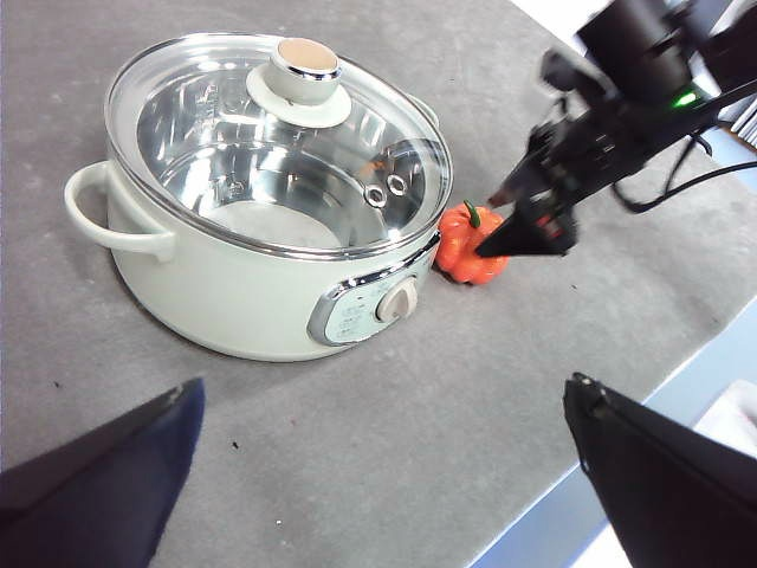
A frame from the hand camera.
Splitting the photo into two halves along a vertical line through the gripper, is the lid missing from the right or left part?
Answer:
right
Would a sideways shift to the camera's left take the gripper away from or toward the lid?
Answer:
toward
